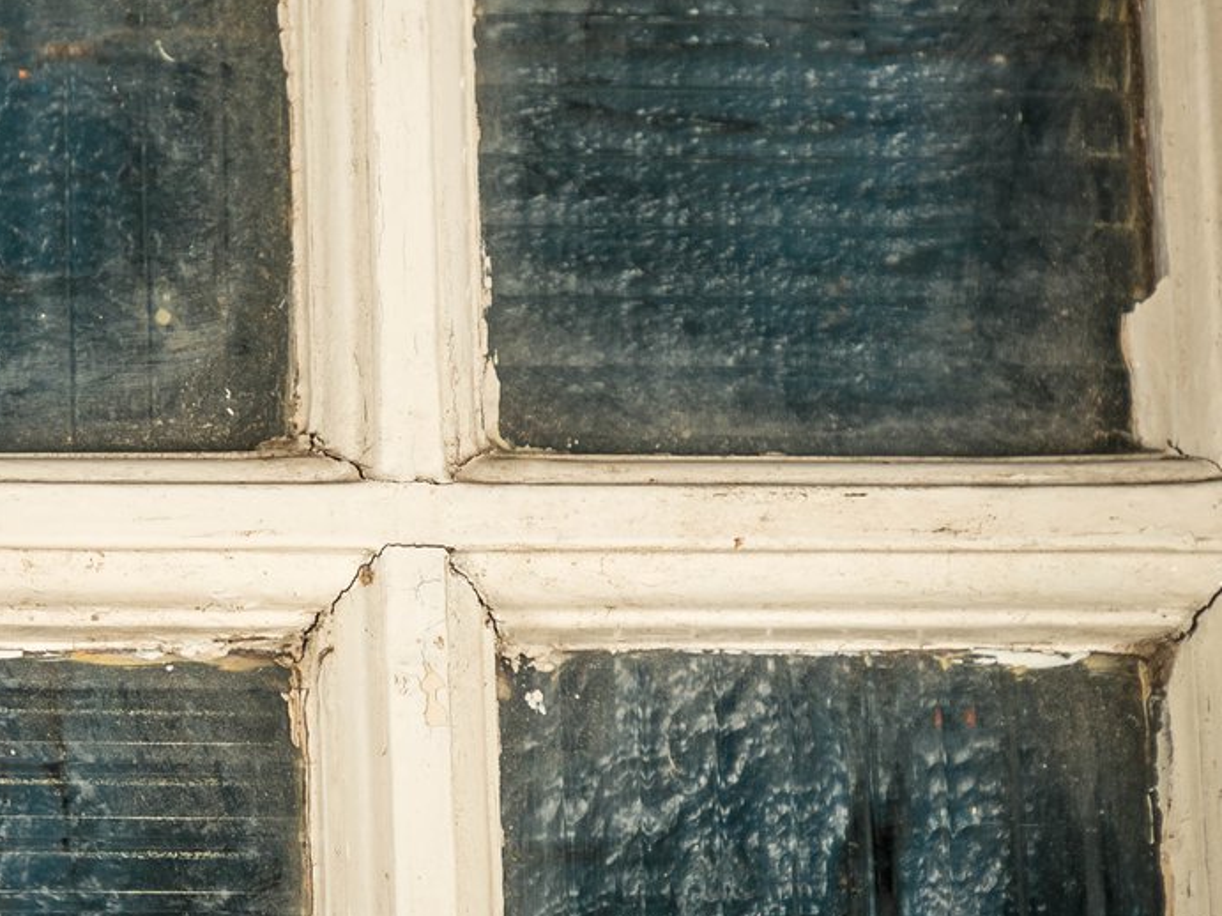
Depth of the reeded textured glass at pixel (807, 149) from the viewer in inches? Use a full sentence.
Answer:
The camera's distance to the reeded textured glass at pixel (807, 149) comes out to 27.0 inches.
